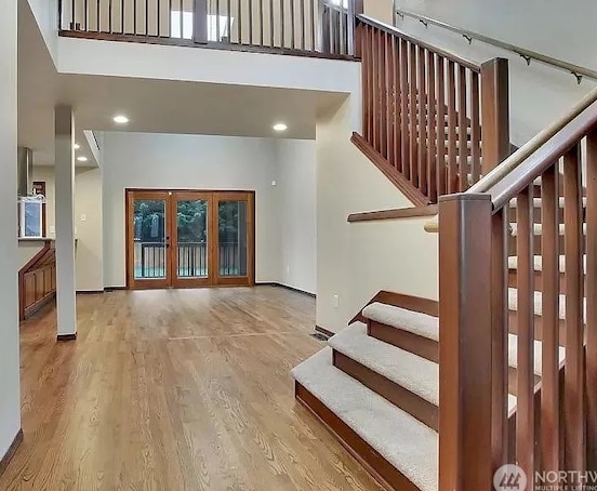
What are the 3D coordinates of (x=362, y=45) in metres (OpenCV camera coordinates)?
(0.54, -1.68, 4.43)

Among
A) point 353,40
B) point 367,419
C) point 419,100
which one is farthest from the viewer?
point 353,40

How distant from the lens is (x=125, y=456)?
7.48ft

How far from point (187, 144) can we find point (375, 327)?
795 cm

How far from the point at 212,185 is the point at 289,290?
2.59m

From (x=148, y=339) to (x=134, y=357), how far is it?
0.79 meters

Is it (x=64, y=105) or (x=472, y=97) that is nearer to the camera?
(x=472, y=97)

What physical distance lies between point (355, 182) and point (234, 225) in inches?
254

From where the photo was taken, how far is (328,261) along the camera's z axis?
4893 millimetres

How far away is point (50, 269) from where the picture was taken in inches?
304

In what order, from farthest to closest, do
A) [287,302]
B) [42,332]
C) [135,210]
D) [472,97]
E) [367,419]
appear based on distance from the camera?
[135,210], [287,302], [42,332], [472,97], [367,419]

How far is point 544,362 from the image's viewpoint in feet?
4.58

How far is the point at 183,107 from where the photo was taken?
16.0 ft

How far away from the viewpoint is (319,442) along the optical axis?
7.88 feet

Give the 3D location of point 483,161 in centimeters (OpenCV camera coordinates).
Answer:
(97, -44, 273)

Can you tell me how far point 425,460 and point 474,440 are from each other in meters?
0.58

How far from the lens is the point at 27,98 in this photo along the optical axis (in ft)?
15.6

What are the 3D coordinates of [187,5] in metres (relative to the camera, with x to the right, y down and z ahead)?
(-1.78, -3.85, 8.50)

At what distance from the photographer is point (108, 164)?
383 inches

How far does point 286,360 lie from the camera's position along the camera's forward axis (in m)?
3.99

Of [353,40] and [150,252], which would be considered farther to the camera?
[150,252]

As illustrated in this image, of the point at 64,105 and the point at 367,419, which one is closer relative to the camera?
the point at 367,419

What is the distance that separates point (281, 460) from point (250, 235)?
27.5 feet
